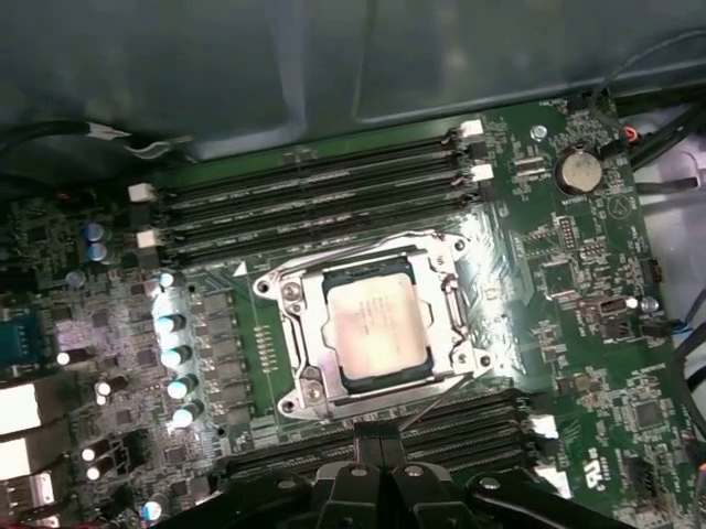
Tell me how far into the scene the motherboard at (551, 287) sits, measured from the camera.
A. 21.1 cm
B. 46.9 cm
C. 70.0 cm
D. 31.5 cm
=> A
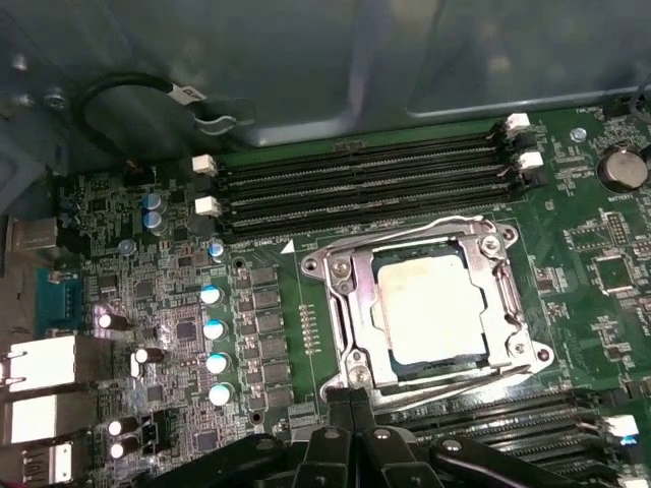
Tell me how far into the scene the spot at (476, 435) sits, measured from the camera.
A. 16.4 cm
B. 7.5 cm
=> A
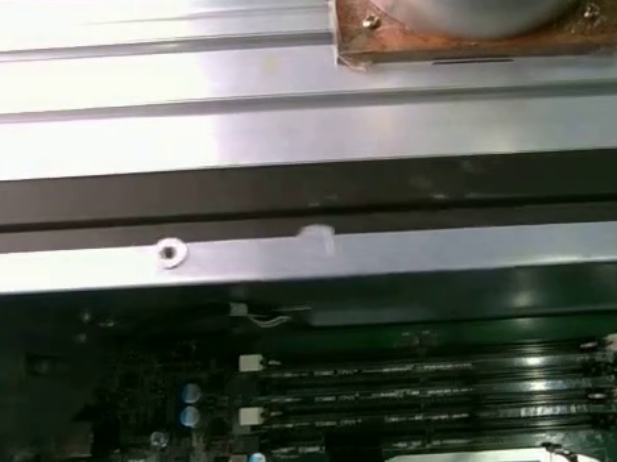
Tell me how far into the scene the case wall at (324, 263) sits, measured from the camera.
A. 8.0 cm
B. 5.2 cm
=> A
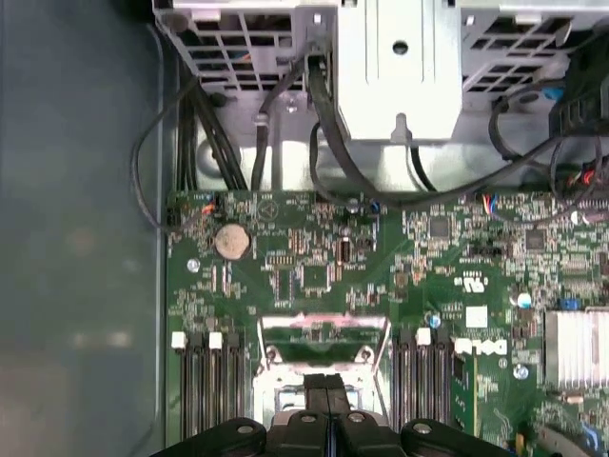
Tell me how far into the scene the spot at (534, 266) sits, measured from the camera.
A. 22.5 cm
B. 92.6 cm
C. 11.1 cm
D. 45.6 cm
=> A
